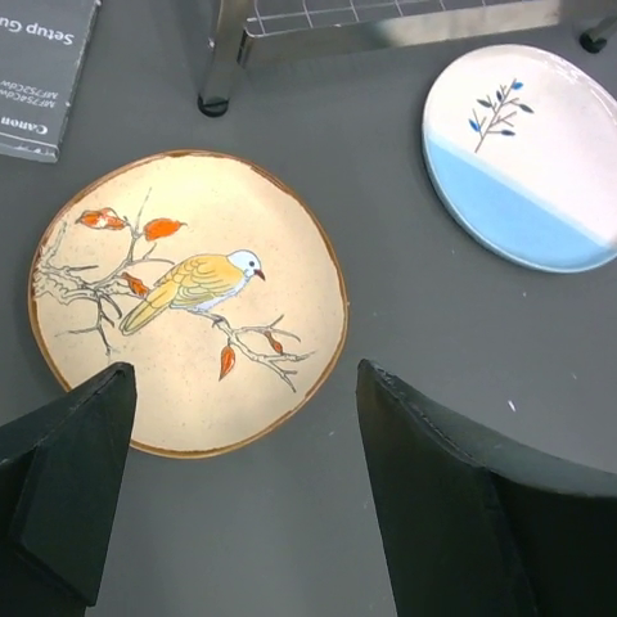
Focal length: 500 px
How far away does the half-blue plate at pixel column 536, row 154 sit from the point where this was shot?
Answer:
42.0 centimeters from the camera.
Where's the bird-painted plate at pixel column 189, row 302 relative to the claw, left or right?
Answer:
Easy: left.
Give the depth of the bird-painted plate at pixel column 189, row 302 relative to the camera.
Answer:
Estimated at 33.5 centimeters.
For alignment with the half-blue plate at pixel column 536, row 154, what lateral step should the arm take?
Answer:
That's 24.6 centimeters to the right.
